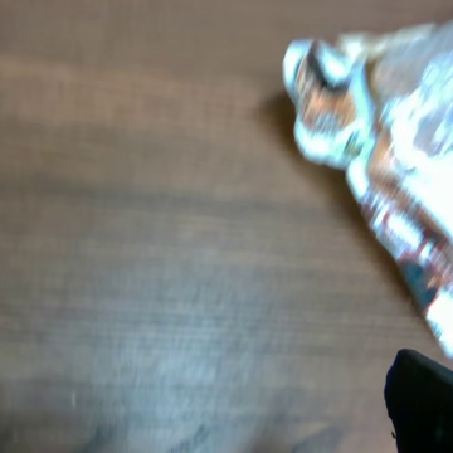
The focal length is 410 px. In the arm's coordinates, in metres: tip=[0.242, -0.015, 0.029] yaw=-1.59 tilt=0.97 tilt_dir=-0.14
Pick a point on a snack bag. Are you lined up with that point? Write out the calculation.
Snack bag: pixel (434, 102)
Spot straight below the gripper: (143, 396)
Error right in the picture ≈ 0.125 m
Error up in the picture ≈ 0.124 m
Picture right, in the arm's axes = (cos(yaw), sin(yaw)) = (cos(-1.59), sin(-1.59)) = (-0.019, -1.000)
Picture up, in the arm's axes = (-sin(yaw), cos(yaw)) = (1.000, -0.019)
Move = error right × picture right + error up × picture up = 0.125 × (-0.019, -1.000) + 0.124 × (1.000, -0.019) = (0.122, -0.127) m
Goal = tip + move = (0.242, -0.015) + (0.122, -0.127) = (0.364, -0.142) m
Distance to move = √(0.122² + (-0.127)²) = 0.176 m
Lined up (within 0.02 m)? 0.176 ≥ 0.02, so no
